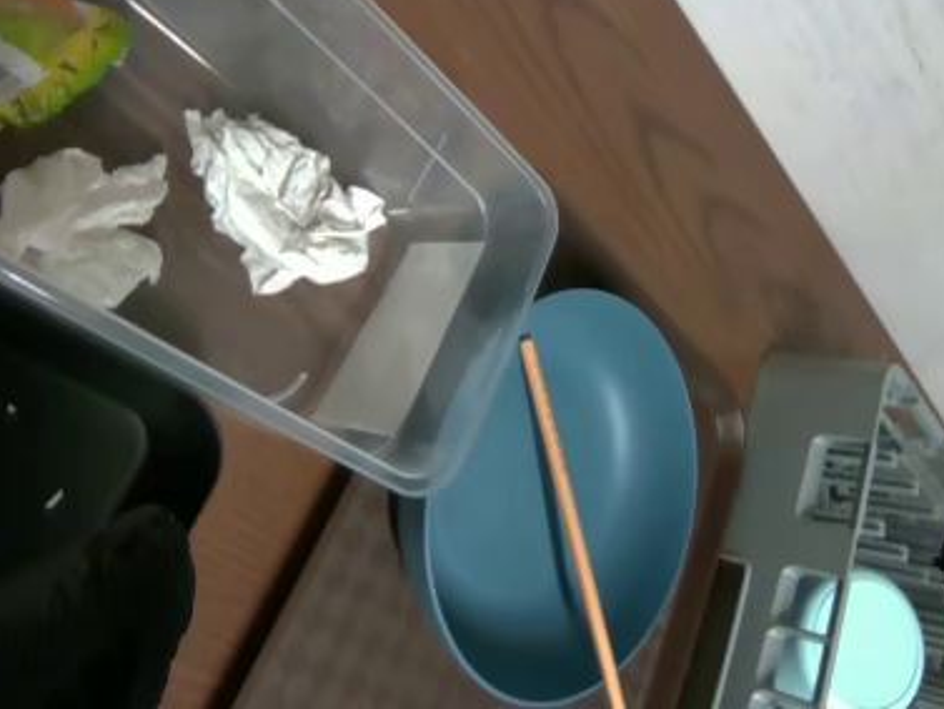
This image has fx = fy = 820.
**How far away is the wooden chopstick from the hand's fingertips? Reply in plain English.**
About 37 cm straight-line.

